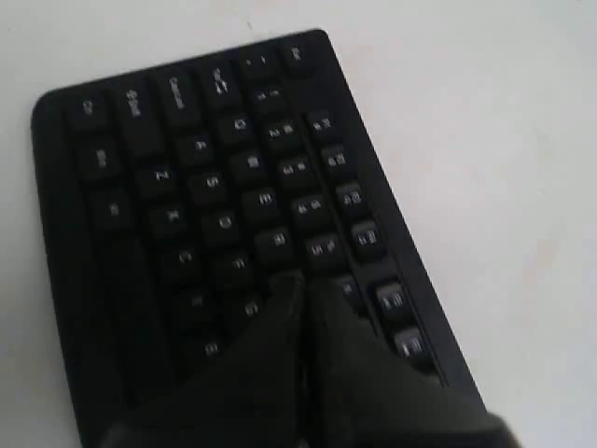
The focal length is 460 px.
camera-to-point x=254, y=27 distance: 24.4 cm.
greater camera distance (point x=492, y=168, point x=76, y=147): Point x=492, y=168.
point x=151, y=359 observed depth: 17.2 cm.
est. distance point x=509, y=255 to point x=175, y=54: 19.3 cm.
